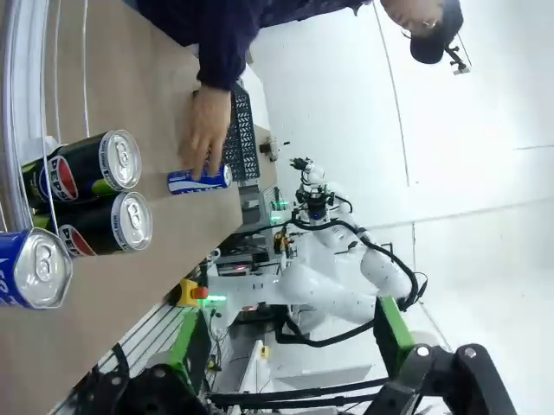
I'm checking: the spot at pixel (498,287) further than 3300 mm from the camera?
Yes
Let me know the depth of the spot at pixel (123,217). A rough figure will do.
249 mm
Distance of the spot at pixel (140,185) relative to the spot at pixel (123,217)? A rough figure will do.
313 mm
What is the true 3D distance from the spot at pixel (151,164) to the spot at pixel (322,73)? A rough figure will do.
4566 mm
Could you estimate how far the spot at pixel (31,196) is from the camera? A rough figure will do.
249 mm
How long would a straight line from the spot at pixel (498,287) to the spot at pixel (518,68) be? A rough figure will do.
3674 mm
